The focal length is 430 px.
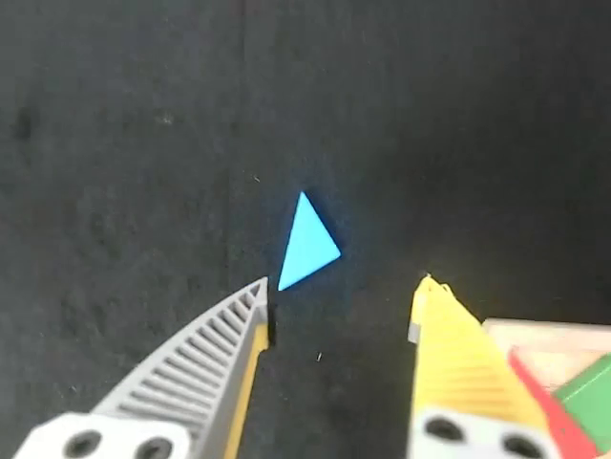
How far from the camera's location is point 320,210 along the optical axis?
7.80 inches

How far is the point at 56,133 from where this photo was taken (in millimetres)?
197

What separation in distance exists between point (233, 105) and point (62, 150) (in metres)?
0.080

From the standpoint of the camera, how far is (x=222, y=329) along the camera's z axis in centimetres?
10.4

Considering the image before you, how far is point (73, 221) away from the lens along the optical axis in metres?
0.201

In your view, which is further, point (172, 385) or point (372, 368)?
point (372, 368)

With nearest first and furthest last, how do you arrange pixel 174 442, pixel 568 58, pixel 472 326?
pixel 174 442, pixel 472 326, pixel 568 58

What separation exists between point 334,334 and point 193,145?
0.109 metres

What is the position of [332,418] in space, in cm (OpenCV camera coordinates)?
(1.8, 9.3, 20.9)

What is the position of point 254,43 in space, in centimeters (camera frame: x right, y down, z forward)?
(-1.8, -7.9, 19.1)

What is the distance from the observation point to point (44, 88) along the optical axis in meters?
0.195

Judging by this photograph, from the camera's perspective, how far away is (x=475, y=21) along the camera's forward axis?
187 mm

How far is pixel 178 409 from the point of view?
80 millimetres

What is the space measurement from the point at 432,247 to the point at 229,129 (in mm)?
107

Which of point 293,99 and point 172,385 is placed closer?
point 172,385

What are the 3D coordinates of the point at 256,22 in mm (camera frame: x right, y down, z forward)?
(-17, -88, 190)

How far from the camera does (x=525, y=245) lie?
0.649 feet

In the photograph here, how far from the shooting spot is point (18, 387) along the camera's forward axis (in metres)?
0.212

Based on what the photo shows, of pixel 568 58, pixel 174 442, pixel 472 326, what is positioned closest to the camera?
pixel 174 442

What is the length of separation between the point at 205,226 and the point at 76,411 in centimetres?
11.3

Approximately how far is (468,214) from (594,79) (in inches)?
3.10

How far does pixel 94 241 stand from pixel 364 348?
0.135 meters
